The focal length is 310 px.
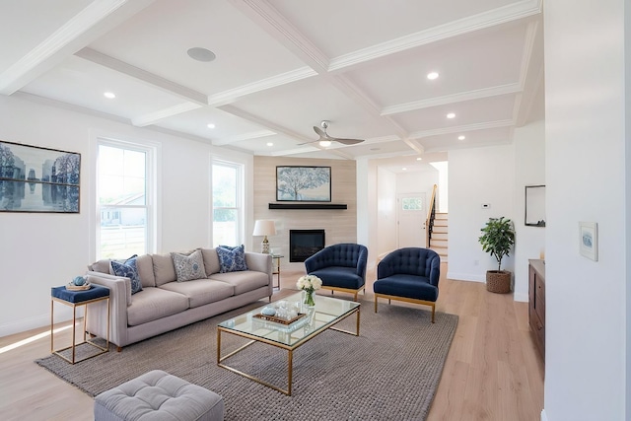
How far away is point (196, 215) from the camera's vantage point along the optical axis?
5547mm

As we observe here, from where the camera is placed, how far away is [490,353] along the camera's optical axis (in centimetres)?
305

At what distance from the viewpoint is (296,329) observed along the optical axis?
107 inches

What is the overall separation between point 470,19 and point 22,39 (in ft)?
11.5

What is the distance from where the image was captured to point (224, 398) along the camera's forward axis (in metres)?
2.28

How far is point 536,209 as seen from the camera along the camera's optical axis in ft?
15.3

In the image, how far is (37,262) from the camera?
3.67m

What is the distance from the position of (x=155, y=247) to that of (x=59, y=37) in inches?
127

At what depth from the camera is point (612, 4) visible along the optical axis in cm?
92

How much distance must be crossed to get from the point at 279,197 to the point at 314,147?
1.58 metres

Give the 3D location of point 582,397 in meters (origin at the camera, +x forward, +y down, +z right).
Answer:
(1.25, 0.75, 1.07)

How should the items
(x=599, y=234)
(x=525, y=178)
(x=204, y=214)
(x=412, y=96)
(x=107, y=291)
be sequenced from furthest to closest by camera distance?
(x=204, y=214) → (x=525, y=178) → (x=412, y=96) → (x=107, y=291) → (x=599, y=234)

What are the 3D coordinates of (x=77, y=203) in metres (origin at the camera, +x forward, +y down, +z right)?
(3.98, -0.09, -3.05)

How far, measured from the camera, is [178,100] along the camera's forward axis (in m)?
3.84

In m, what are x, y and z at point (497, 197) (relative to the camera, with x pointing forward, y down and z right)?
(5.91, -0.24, 3.45)

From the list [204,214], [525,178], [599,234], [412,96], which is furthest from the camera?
[204,214]

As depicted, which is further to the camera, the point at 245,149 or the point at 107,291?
the point at 245,149

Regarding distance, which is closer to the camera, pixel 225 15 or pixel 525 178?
pixel 225 15

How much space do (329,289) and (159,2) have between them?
4014mm

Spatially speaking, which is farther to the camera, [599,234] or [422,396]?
[422,396]

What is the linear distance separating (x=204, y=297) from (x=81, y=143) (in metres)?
2.57

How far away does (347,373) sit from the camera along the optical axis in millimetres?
2656

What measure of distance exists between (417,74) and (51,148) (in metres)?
4.30
